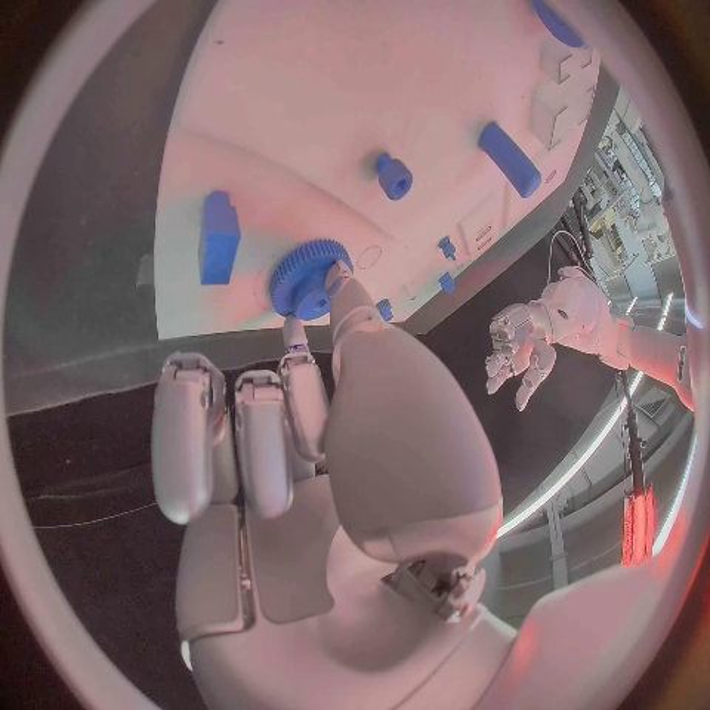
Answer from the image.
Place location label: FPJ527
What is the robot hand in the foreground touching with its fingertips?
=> A blue gear
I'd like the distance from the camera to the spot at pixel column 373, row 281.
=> 20cm
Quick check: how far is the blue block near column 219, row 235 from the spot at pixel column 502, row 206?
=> 28cm
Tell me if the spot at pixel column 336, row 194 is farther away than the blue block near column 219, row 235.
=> Yes
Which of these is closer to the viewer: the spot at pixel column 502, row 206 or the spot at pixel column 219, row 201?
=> The spot at pixel column 219, row 201
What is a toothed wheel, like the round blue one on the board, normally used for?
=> It is normally used to transmit rotation and force by meshing with other toothed parts.
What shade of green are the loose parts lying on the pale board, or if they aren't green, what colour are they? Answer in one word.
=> Blue
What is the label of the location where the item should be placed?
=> FPJ527
